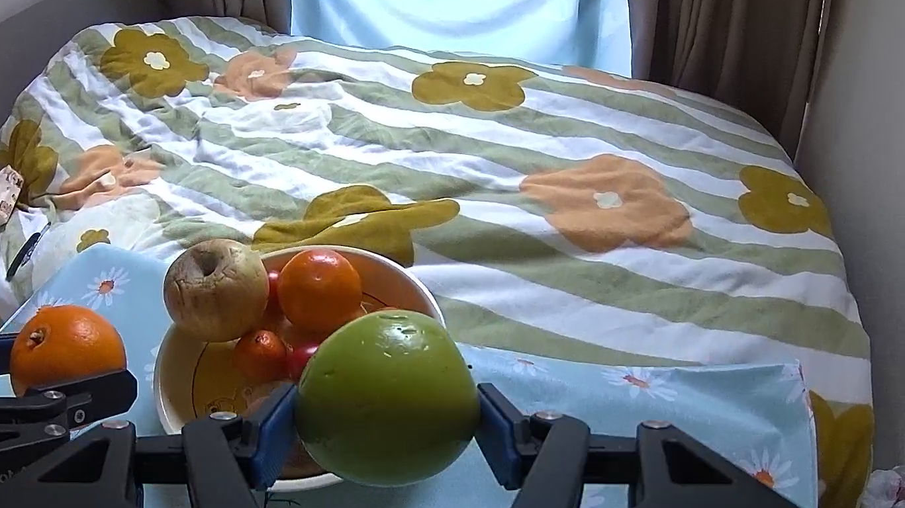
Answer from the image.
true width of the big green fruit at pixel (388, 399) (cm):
4.7
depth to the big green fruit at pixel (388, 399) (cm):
11.5
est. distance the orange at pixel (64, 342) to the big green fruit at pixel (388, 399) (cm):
13.6
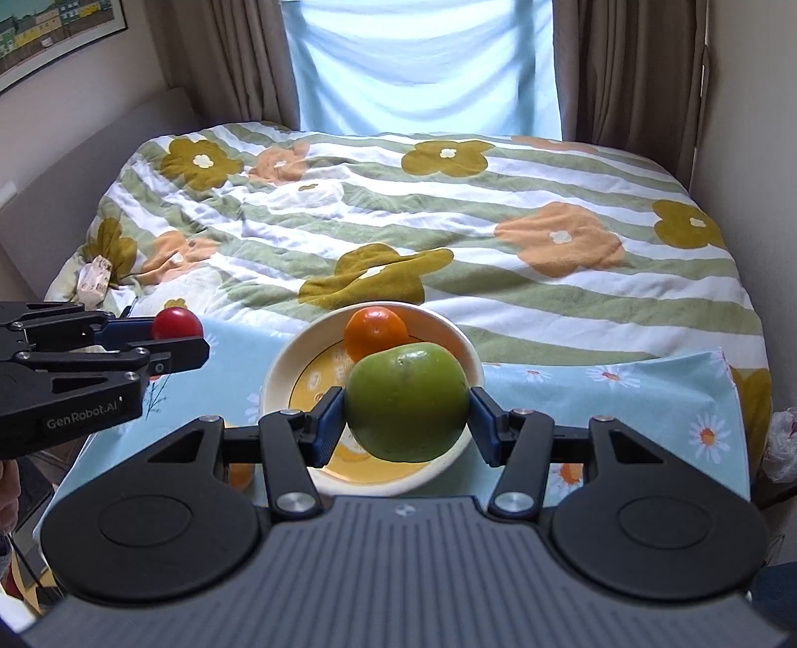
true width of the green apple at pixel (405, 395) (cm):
4.3
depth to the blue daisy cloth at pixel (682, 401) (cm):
28.5
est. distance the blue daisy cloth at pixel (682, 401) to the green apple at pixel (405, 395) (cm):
32.9
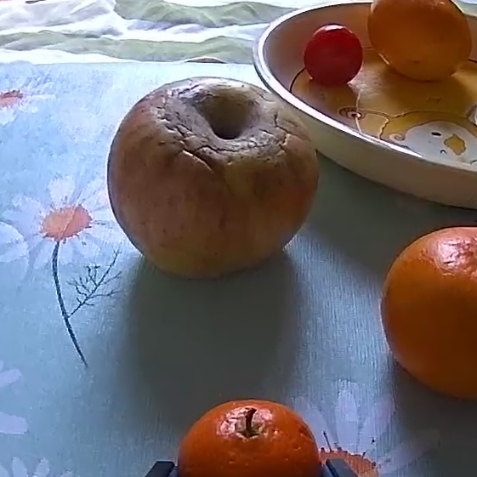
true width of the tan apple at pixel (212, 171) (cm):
6.9
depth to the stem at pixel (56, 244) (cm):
24.3
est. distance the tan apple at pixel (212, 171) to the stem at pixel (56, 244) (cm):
8.8
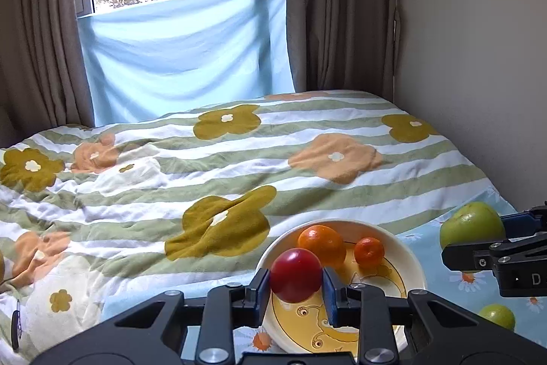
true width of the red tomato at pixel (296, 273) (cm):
2.9
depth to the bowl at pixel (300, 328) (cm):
29.2
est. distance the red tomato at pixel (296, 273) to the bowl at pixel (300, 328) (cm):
18.3
